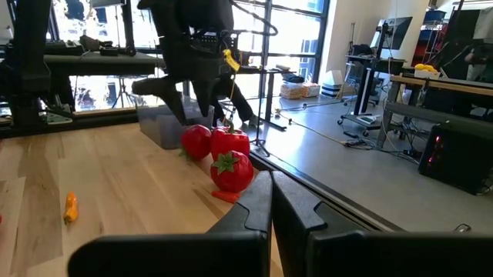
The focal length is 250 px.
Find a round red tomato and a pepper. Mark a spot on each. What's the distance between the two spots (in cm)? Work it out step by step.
Round red tomato: pixel (232, 170), depth ≈ 38.6 cm
Pepper: pixel (71, 215), depth ≈ 32.6 cm
Gap across the image ≈ 21.5 cm
Depth gap = 38.6 - 32.6 = 6.0 cm
Distance = √(gap across the image² + depth gap²) = √(21.5² + 6.0²) = 22.3 cm
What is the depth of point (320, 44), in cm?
513.8
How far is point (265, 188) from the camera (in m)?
0.08
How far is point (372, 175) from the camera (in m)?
2.33
